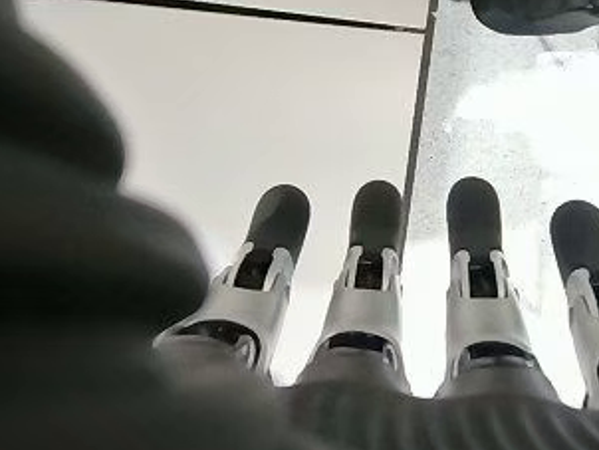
For the surface at (157, 157) and the surface at (385, 167), which is farther from the camera? the surface at (385, 167)
Distance of the surface at (352, 334) from the lens, in m? approx. 0.094 meters
Find the distance between the surface at (590, 153) and the camera. I need it in m. approx. 0.485 meters
How far from the surface at (590, 153) is the surface at (330, 34), in m? approx. 0.292 meters
Depth difference? the surface at (350, 88) vs. the surface at (278, 78). I need it in m. approx. 0.065 meters
what is distance between the surface at (385, 167) and the surface at (278, 78)
I need it in m. approx. 0.163 meters
The surface at (330, 34) — depth, in m? approx. 0.319 meters
Report the point-to-point distance between the surface at (350, 88) and the surface at (157, 157). I need it in m. approx. 0.158 meters
